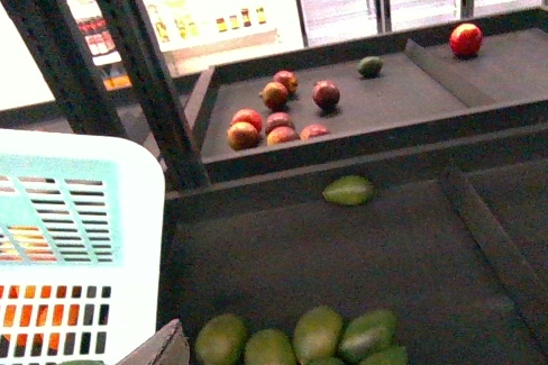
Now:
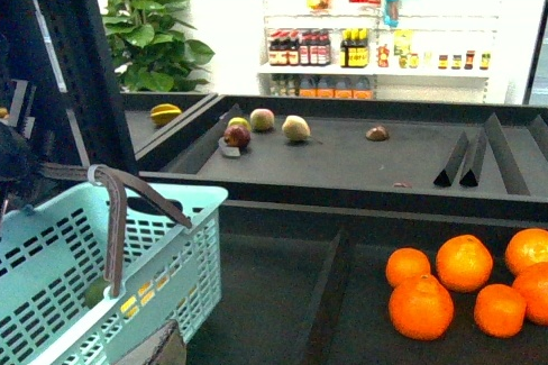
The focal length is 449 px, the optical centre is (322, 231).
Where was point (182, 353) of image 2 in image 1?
on the gripper
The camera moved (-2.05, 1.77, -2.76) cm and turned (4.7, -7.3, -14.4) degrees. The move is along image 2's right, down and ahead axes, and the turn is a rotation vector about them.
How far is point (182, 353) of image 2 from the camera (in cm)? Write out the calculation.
Same point in image 1: it moves with the camera, so can't triangulate
Depth: about 9.7 cm
